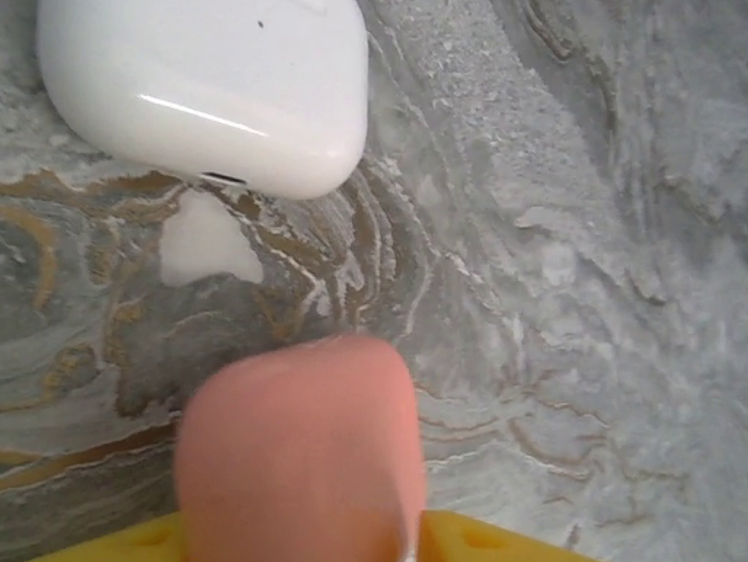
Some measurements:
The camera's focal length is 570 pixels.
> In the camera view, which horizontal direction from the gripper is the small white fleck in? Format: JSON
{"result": "left"}
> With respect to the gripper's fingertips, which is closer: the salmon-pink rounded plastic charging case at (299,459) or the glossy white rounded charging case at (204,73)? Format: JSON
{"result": "salmon-pink rounded plastic charging case"}
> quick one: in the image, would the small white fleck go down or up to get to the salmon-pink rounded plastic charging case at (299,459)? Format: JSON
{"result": "down"}
